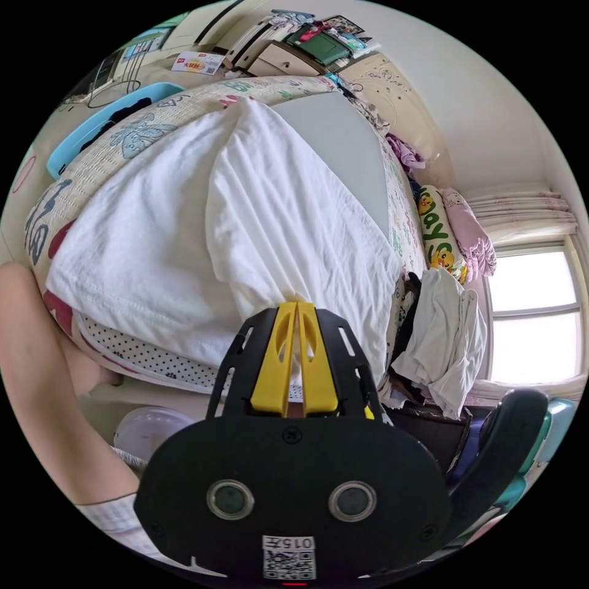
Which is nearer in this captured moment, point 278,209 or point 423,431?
point 278,209

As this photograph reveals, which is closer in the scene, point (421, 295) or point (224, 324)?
point (224, 324)

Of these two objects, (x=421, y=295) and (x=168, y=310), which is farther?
(x=421, y=295)

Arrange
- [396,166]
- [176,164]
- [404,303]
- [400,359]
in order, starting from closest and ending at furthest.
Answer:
[176,164]
[400,359]
[404,303]
[396,166]

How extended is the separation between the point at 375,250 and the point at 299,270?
281 millimetres

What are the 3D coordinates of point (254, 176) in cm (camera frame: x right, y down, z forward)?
(-6.0, -17.9, 20.8)

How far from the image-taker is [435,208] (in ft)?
4.498

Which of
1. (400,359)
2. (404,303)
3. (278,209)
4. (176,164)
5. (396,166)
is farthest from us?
(396,166)

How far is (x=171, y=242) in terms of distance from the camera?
0.150m

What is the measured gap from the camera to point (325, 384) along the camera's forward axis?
2.69 inches

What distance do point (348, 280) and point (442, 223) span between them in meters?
1.834

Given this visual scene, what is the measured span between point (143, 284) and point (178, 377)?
0.112 m

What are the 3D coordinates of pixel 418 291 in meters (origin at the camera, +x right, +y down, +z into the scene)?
(0.541, -0.040, 0.655)

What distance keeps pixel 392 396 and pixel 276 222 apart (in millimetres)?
710

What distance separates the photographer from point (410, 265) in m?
0.819

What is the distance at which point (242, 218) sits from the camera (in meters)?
0.196

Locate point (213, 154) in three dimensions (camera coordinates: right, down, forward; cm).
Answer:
(-11.8, -20.6, 17.4)

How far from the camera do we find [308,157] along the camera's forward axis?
0.280 m

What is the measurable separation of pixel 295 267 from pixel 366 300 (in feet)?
0.708

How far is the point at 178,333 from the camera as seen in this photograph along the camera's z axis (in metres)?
0.160

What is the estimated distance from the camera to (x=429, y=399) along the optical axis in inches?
23.78

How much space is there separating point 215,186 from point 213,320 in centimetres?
16.3

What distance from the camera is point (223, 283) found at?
0.627 ft
